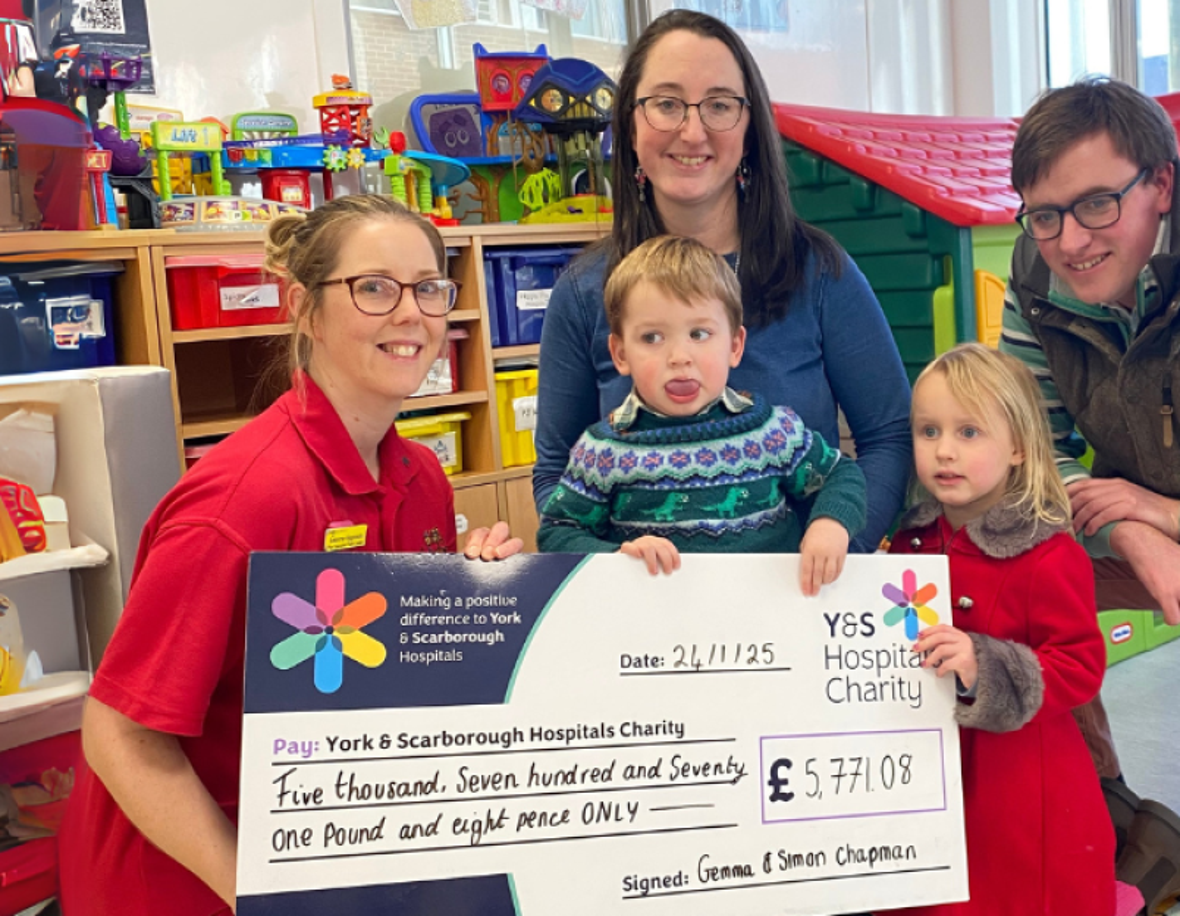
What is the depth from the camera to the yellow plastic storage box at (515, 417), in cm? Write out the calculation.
Edges: (515, 369), (523, 466)
Real size across the line of sight ≈ 32.7 cm
Size in pixels = sqrt((523 - 515)^2 + (466 - 369)^2) = 97 px
Focal length ≈ 1140 px
Depth = focal length * real size / size in pixels = 1140 * 32.7 / 97 = 384.3 cm
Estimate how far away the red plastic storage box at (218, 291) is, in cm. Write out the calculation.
Edges: (167, 292), (283, 285)
Real size across the line of sight ≈ 31.6 cm
Size in pixels = sqrt((283 - 167)^2 + (292 - 285)^2) = 116 px
Depth = focal length * real size / size in pixels = 1140 * 31.6 / 116 = 310.6 cm
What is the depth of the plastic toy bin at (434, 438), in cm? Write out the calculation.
Edges: (398, 420), (467, 420)
Real size across the line of sight ≈ 22.4 cm
Size in pixels = 467 - 398 = 69 px
Depth = focal length * real size / size in pixels = 1140 * 22.4 / 69 = 370.1 cm
